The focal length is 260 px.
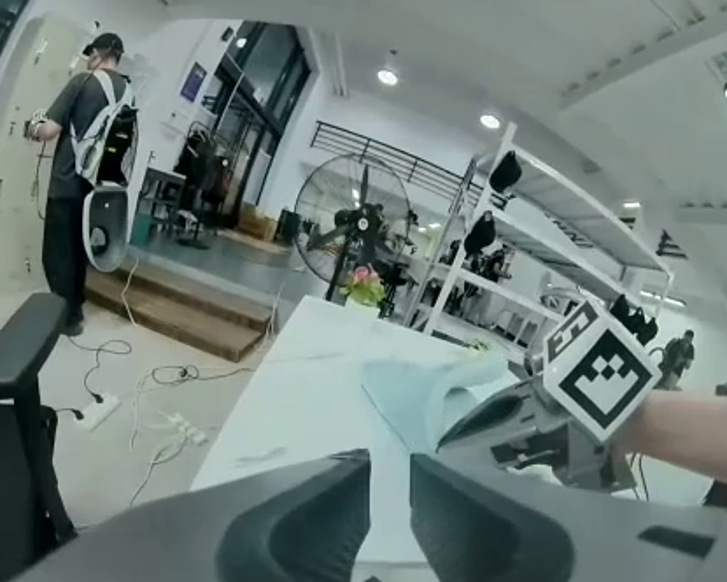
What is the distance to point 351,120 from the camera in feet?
22.15

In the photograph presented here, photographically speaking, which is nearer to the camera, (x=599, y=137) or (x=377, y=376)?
(x=377, y=376)

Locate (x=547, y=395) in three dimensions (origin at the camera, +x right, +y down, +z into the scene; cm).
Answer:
(14.1, 7.7, 16.4)

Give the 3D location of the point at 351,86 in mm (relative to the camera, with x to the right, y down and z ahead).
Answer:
(-416, -5520, 6404)

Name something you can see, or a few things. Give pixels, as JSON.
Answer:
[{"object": "towel", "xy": [433, 395]}]

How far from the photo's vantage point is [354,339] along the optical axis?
583 millimetres

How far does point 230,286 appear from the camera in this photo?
216.1 cm

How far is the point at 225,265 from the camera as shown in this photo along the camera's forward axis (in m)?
2.63

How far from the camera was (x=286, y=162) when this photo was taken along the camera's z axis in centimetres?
628.5

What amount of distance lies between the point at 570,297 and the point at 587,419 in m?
2.12

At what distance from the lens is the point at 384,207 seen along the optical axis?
5.302ft

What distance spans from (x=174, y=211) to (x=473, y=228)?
3.41 metres

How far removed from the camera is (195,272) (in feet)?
7.00

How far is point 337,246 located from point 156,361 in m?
1.22

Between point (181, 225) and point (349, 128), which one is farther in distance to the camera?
point (349, 128)

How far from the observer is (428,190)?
6960mm

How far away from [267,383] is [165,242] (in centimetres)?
317.3

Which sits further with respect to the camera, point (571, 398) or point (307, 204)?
point (307, 204)
